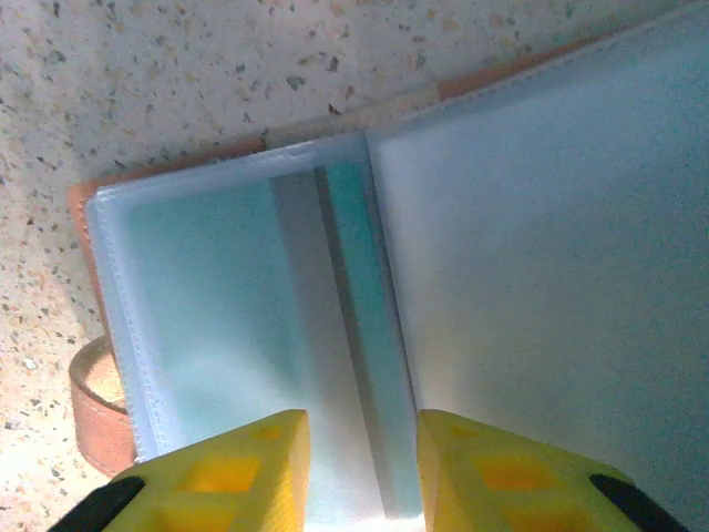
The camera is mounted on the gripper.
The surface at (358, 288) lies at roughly 10.2 centimetres from the camera.
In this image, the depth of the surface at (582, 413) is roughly 9.5 centimetres.
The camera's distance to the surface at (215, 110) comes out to 10.8 centimetres.
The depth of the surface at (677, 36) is 8.1 centimetres.
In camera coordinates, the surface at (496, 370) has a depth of 9.9 centimetres.
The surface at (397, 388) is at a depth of 10.5 centimetres.
